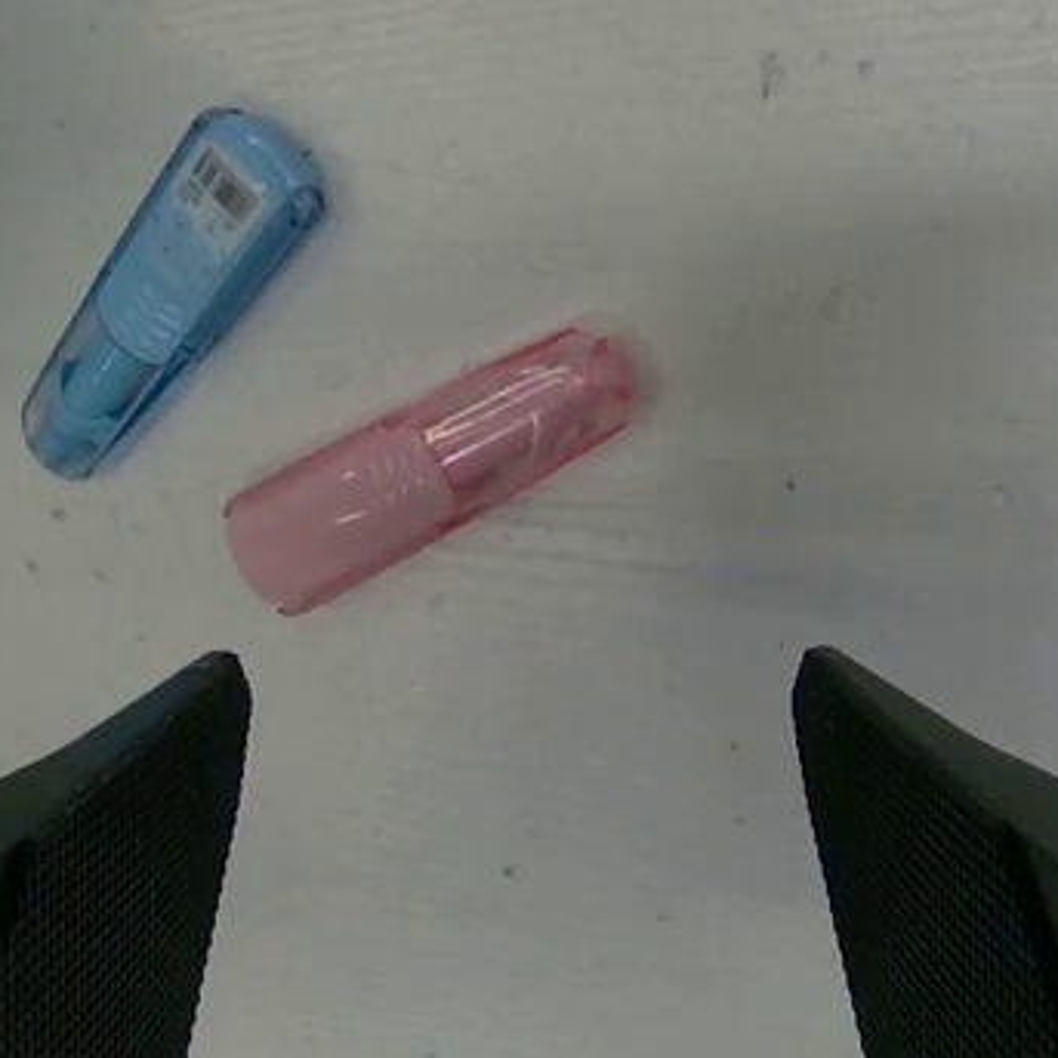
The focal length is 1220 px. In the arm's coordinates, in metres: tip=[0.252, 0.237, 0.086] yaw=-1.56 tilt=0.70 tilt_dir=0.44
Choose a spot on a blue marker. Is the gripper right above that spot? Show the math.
Blue marker: at (171, 288)
Spot straight below the gripper: (667, 512)
Gap right in the image ≈ -0.090 m
Gap up in the image ≈ 0.039 m
Image right, in the arm's axes = (cos(yaw), sin(yaw)) = (cos(-1.56), sin(-1.56)) = (0.011, -1.000)
Image up, in the arm's axes = (-sin(yaw), cos(yaw)) = (1.000, 0.011)
Move = gap right × image right + gap up × image up = -0.090 × (0.011, -1.000) + 0.039 × (1.000, 0.011) = (0.038, 0.090) m
Target = tip + move = (0.252, 0.237) + (0.038, 0.090) = (0.290, 0.327) m
Length of the move = √(0.038² + 0.090²) = 0.098 m
Lined up (within 0.02 m)? 0.098 ≥ 0.02, so no
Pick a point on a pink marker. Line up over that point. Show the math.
Pink marker: at (427, 467)
Spot straight below the gripper: (667, 512)
Gap right in the image ≈ -0.041 m
Gap up in the image ≈ 0.008 m
Image right, in the arm's axes = (cos(yaw), sin(yaw)) = (cos(-1.56), sin(-1.56)) = (0.011, -1.000)
Image up, in the arm's axes = (-sin(yaw), cos(yaw)) = (1.000, 0.011)
Move = gap right × image right + gap up × image up = -0.041 × (0.011, -1.000) + 0.008 × (1.000, 0.011) = (0.008, 0.041) m
Target = tip + move = (0.252, 0.237) + (0.008, 0.041) = (0.260, 0.278) m
Length of the move = √(0.008² + 0.041²) = 0.042 m
Already lined up (within 0.02 m)? 0.042 ≥ 0.02, so no
